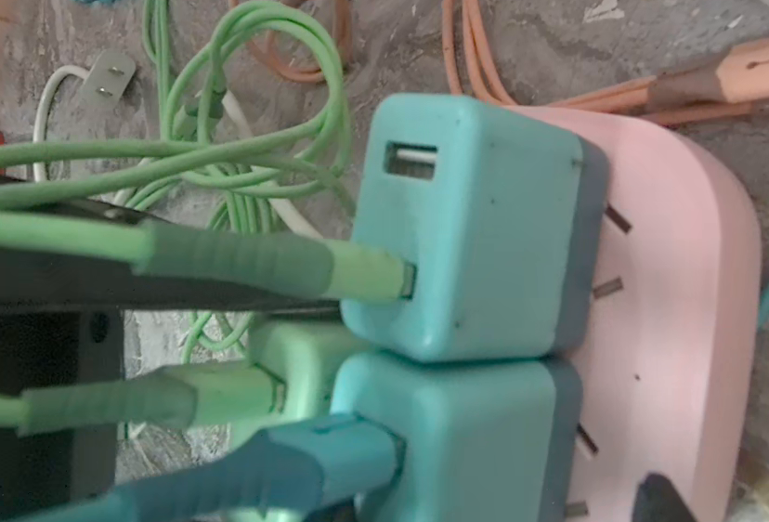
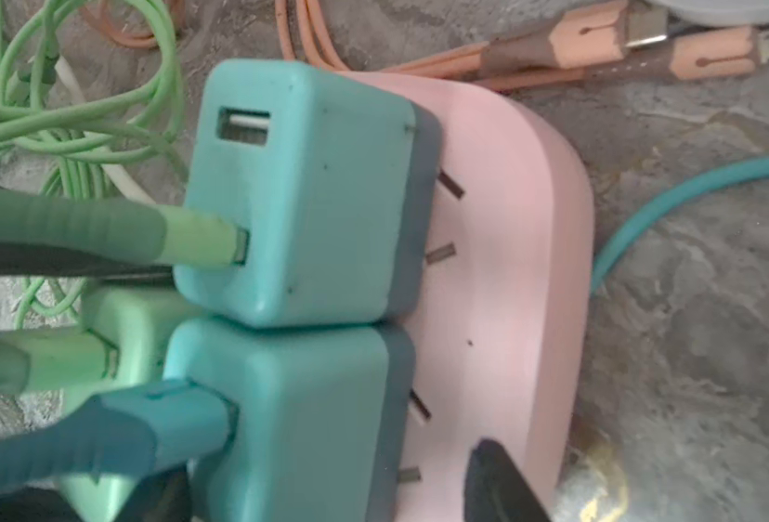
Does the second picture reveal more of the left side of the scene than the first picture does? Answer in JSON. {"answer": "no"}
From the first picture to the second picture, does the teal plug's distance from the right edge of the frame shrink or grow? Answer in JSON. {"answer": "grow"}
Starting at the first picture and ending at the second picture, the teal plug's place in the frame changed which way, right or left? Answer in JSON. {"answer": "left"}
